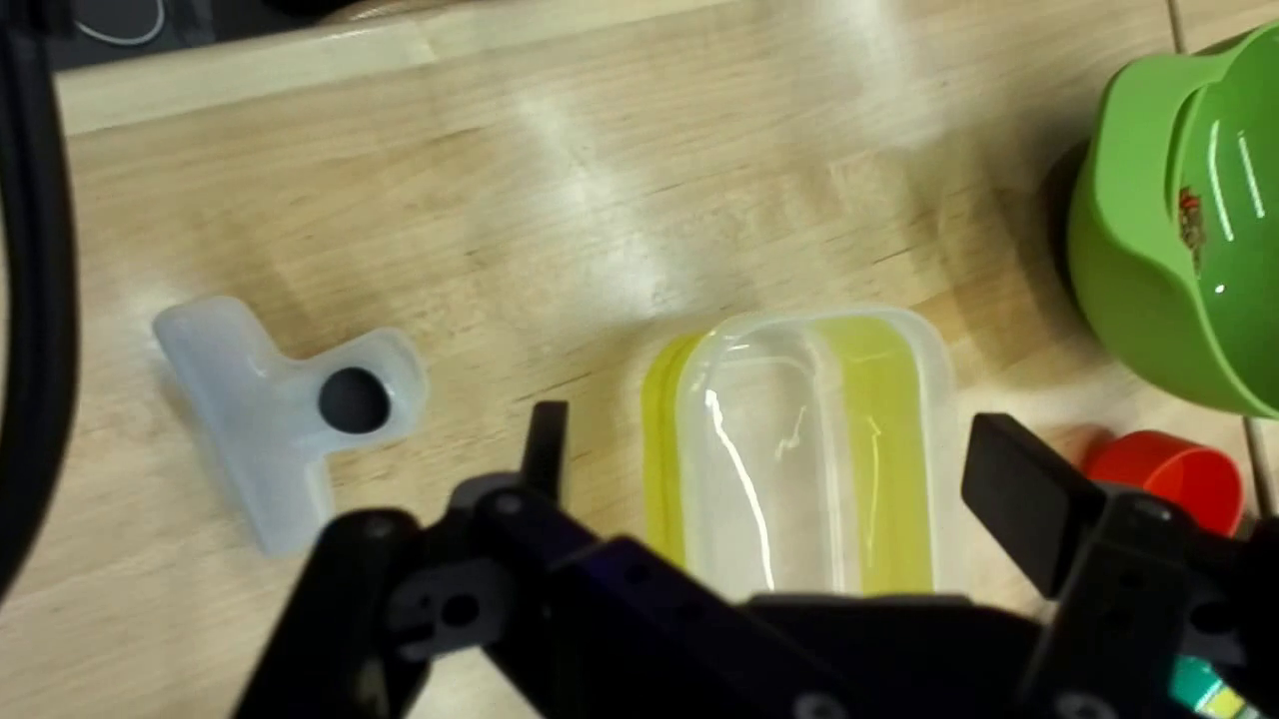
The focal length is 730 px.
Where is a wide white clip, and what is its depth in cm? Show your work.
Location: (240, 408)
Opposite edges: (207, 441), (412, 349)
Apparent size = √((412 − 207)² + (441 − 349)²) = 225 px
Actual size ≈ 7.0 cm
Distance = focal length × actual size ÷ apparent size = 730 × 7.0 ÷ 225 = 22.7 cm
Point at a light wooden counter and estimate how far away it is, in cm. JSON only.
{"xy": [600, 200], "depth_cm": 29.9}
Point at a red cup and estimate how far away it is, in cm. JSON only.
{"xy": [1169, 478], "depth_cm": 40.1}
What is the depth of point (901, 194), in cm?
35.7
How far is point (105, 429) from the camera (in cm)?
23.8
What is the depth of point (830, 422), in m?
0.346
